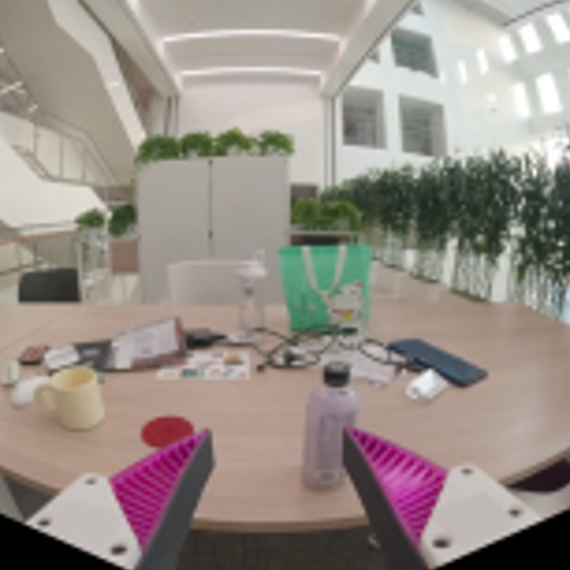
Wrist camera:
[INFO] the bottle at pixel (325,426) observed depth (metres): 0.34
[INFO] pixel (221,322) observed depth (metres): 1.07
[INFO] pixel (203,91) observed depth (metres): 6.06
